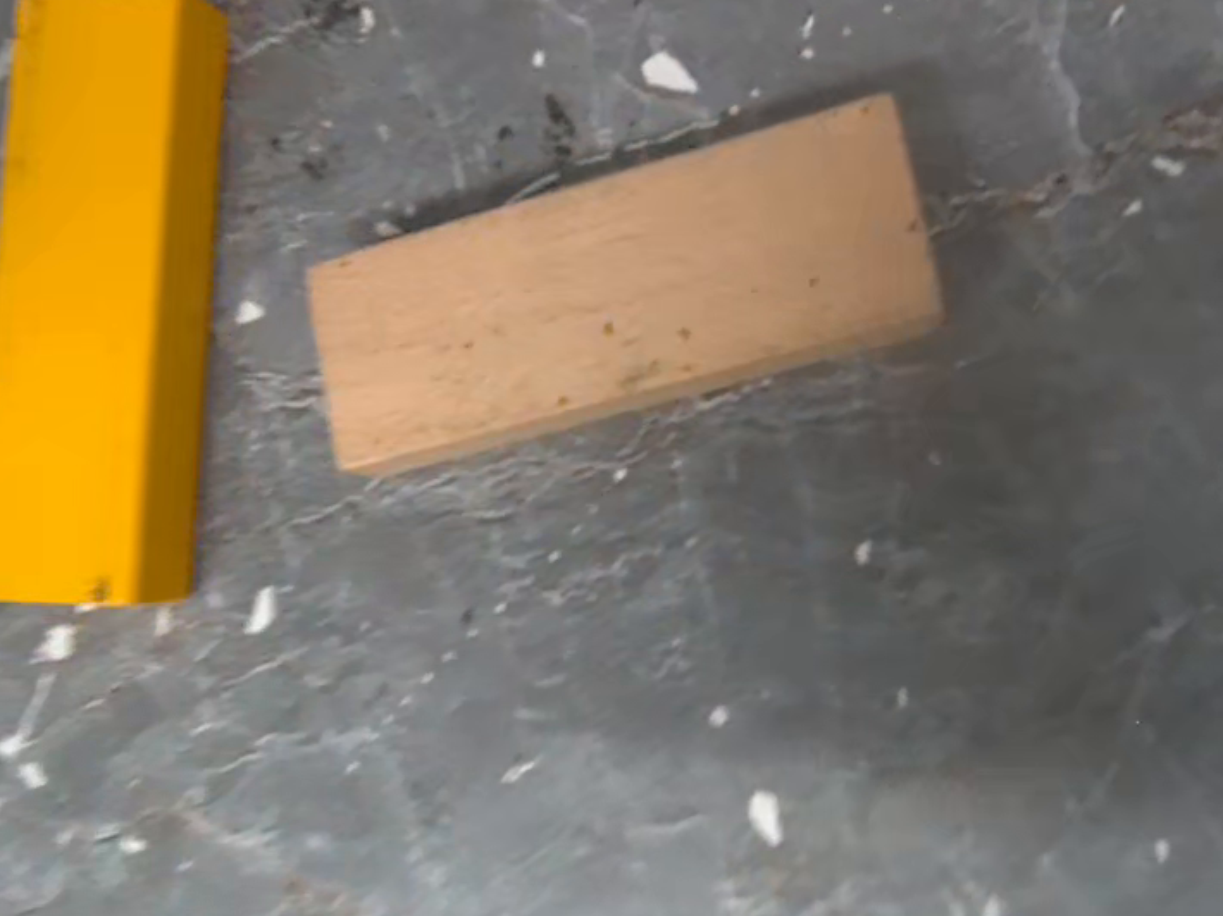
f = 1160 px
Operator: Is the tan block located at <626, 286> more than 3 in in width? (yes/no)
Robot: no
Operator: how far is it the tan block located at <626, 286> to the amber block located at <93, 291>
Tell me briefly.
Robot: About 3.3 in, straight-line.
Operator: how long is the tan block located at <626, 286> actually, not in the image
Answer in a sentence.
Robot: That's around 3.6 in.
